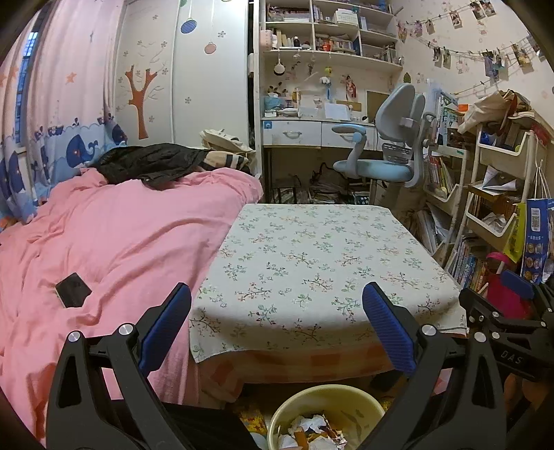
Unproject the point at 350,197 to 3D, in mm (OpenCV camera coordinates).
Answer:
(672, -247, 1832)

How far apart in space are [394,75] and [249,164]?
1.677m

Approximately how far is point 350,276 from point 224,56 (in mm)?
1546

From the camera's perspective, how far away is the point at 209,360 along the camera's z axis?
0.305 metres

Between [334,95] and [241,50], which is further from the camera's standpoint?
[334,95]

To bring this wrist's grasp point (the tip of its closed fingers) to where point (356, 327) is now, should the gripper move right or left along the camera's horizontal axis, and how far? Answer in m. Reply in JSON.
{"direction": "right", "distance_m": 0.124}

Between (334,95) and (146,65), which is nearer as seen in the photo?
(146,65)

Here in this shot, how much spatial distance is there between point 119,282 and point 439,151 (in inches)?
53.96

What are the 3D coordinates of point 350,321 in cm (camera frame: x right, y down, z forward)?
(11.2, 14.3, 28.2)

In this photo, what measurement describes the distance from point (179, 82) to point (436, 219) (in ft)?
6.186

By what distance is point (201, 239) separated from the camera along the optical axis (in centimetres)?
44.1

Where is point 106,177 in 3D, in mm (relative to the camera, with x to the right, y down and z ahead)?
(-990, -276, 936)

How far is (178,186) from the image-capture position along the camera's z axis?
761mm

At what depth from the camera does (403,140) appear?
2.644ft

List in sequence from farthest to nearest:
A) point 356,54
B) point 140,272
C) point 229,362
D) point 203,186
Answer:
1. point 356,54
2. point 203,186
3. point 229,362
4. point 140,272

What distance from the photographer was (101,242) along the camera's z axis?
363 millimetres

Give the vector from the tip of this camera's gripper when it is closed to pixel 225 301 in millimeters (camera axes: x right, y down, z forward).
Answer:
(-78, 84, 180)

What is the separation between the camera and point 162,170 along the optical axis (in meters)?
0.866

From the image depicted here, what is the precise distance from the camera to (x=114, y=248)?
343 mm

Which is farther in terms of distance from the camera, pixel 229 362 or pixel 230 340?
pixel 229 362

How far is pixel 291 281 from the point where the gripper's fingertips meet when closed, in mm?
242

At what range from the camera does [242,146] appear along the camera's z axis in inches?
49.97

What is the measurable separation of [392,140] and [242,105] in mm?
974

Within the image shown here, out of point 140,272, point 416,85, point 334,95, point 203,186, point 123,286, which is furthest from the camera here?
point 334,95

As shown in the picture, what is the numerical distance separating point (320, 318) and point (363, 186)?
1.775m

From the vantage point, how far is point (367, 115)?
1.724 meters

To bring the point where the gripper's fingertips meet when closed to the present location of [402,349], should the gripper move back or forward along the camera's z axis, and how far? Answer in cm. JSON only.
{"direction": "back", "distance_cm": 6.7}
